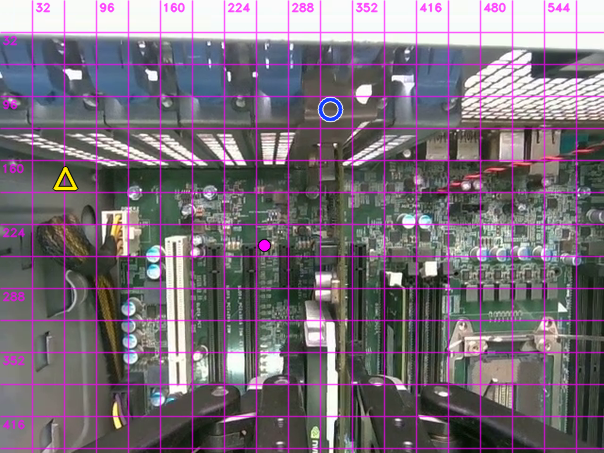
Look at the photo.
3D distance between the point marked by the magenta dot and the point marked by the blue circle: 122 mm.
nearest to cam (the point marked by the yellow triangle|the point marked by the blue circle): The point marked by the blue circle.
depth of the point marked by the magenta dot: 218 mm.
